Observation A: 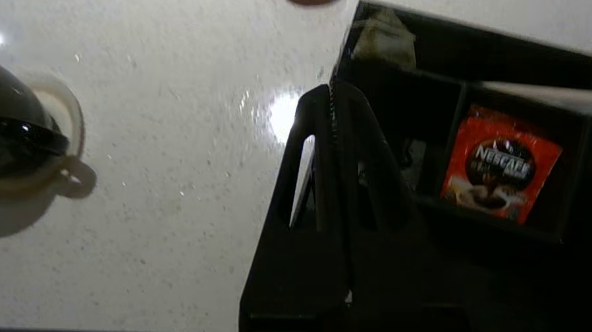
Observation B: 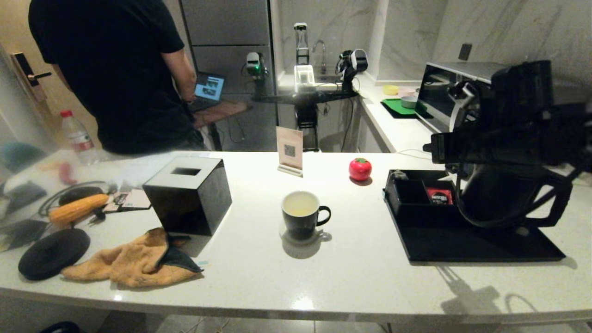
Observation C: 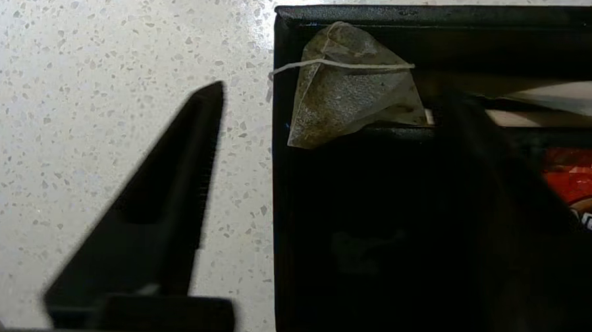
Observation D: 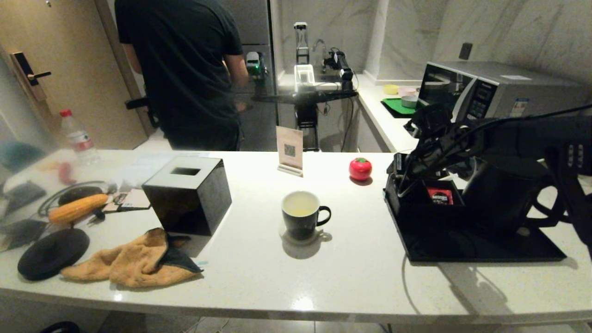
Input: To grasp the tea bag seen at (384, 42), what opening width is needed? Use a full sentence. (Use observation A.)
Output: To fit around the tea bag seen at (384, 42), the fingers should spread 3.6 centimetres.
